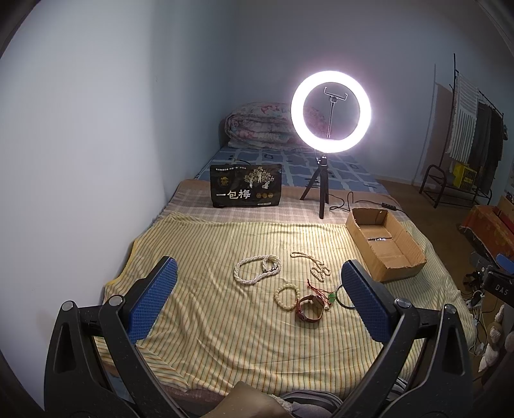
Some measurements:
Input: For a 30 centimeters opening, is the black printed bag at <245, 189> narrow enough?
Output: yes
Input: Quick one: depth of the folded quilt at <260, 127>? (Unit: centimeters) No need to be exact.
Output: I'd estimate 127 centimeters.
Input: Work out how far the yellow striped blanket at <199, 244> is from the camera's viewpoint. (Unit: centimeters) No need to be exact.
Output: 50 centimeters from the camera.
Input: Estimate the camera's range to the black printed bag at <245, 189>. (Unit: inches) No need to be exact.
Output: That's 26 inches.
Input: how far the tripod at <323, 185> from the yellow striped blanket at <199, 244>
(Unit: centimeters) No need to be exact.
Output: I'd say 43 centimeters.
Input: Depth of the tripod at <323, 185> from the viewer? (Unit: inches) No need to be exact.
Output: I'd estimate 25 inches.
